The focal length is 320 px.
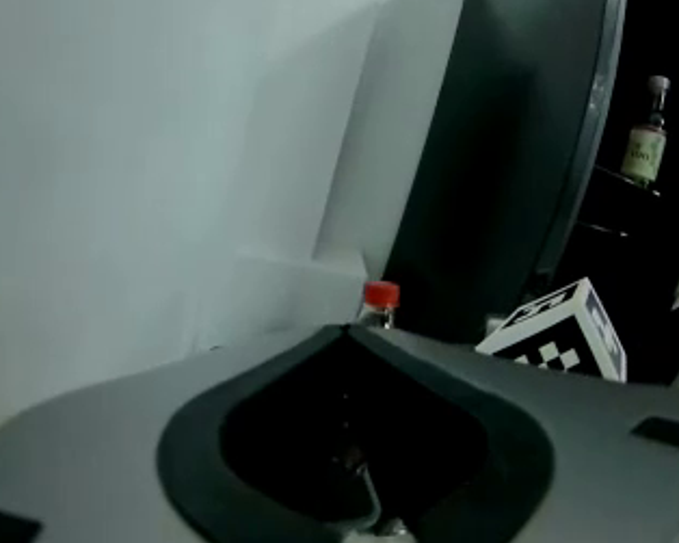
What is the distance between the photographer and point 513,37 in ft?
1.11

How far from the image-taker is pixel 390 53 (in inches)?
19.47

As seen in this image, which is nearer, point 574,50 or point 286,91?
point 574,50

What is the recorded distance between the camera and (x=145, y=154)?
409 mm

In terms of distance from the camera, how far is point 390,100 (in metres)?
0.54

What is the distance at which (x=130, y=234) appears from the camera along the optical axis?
1.515 ft

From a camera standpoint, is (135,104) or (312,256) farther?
(312,256)

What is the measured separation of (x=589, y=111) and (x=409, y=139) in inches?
14.57

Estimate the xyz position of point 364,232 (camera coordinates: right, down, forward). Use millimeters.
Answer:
(51, -77, 662)

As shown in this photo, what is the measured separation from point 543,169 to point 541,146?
0.03 metres

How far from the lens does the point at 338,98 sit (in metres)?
0.46

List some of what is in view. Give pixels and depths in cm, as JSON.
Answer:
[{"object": "black fridge", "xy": [526, 115], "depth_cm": 32.7}]

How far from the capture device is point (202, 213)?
1.561 feet

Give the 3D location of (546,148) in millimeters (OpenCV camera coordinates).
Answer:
(225, -120, 300)

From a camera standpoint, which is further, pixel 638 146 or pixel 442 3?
pixel 442 3

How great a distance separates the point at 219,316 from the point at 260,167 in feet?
0.94

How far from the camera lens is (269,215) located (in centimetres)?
53.9

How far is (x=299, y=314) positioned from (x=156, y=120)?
0.41 m
